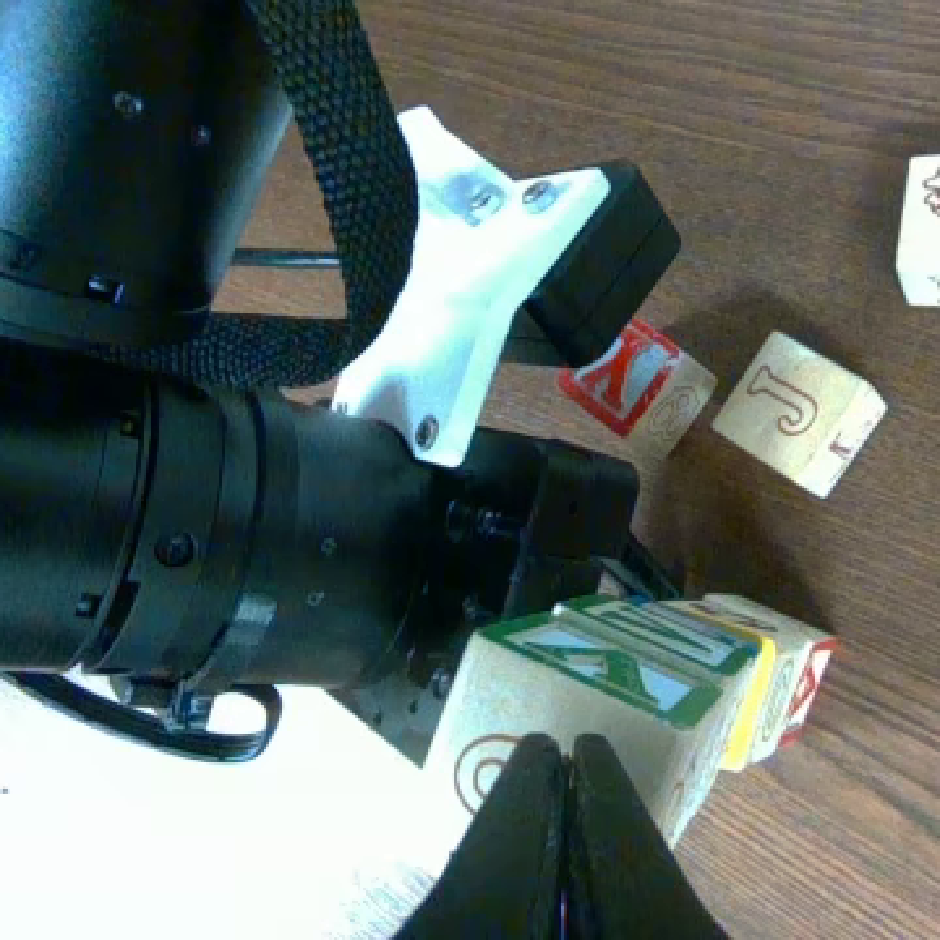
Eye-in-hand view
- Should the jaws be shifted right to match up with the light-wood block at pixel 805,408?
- Yes.
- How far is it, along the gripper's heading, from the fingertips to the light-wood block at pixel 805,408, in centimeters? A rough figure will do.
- 13 centimeters.
